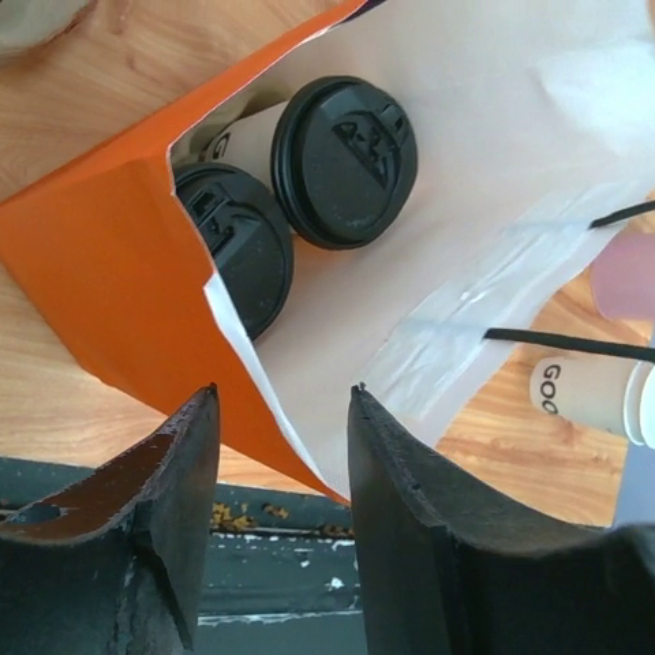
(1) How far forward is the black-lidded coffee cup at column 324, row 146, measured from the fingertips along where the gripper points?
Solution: approximately 17.3 cm
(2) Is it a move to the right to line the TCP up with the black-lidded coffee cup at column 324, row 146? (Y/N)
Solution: Y
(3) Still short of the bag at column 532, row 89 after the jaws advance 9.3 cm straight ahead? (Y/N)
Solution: Y
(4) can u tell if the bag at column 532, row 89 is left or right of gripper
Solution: right
